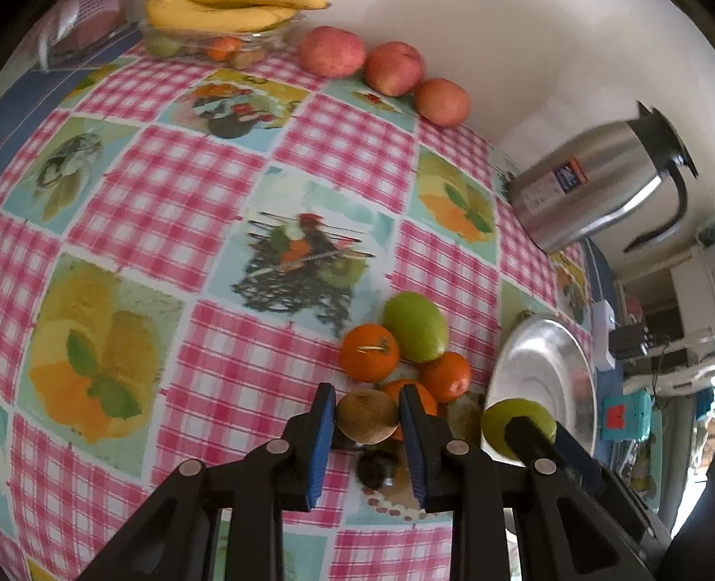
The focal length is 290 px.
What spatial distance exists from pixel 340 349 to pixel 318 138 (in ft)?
0.620

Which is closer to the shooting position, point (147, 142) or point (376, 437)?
point (376, 437)

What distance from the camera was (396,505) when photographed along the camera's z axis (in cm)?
16.6

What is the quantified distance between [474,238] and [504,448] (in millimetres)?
212

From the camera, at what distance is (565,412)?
0.895 feet

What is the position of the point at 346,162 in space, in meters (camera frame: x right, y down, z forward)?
(-0.010, -0.116, 0.246)

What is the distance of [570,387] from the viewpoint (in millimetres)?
279

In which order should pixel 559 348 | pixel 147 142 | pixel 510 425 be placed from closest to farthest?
pixel 510 425 → pixel 147 142 → pixel 559 348

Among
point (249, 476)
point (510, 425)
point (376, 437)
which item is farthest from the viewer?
point (510, 425)

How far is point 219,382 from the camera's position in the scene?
0.503 feet

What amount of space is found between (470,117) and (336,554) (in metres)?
0.537

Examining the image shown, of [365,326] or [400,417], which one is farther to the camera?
[365,326]

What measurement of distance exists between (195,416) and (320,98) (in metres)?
0.311

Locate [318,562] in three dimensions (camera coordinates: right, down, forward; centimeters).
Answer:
(-2.8, 17.9, 13.0)

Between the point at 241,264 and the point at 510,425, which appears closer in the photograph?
the point at 510,425

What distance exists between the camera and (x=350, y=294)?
0.208 metres

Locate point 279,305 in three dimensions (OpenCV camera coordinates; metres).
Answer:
(-0.051, 0.009, 0.184)

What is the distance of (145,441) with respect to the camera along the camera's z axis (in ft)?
0.395

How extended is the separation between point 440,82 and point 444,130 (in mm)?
72

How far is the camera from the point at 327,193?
228 mm

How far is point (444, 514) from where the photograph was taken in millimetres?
177

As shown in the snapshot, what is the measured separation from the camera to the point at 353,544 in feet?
0.474

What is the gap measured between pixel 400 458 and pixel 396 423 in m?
0.087
